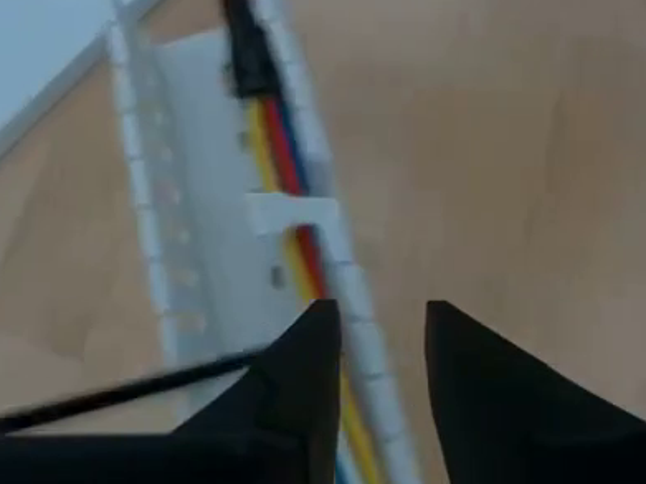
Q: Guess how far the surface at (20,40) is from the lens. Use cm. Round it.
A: ~20 cm.
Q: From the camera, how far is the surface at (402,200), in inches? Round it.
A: ~7 in.
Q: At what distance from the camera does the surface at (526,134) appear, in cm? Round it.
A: ~18 cm.
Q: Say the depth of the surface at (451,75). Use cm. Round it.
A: ~19 cm.
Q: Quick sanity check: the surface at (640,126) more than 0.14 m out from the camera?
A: Yes.
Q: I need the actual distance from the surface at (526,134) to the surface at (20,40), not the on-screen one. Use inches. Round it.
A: ~8 in.
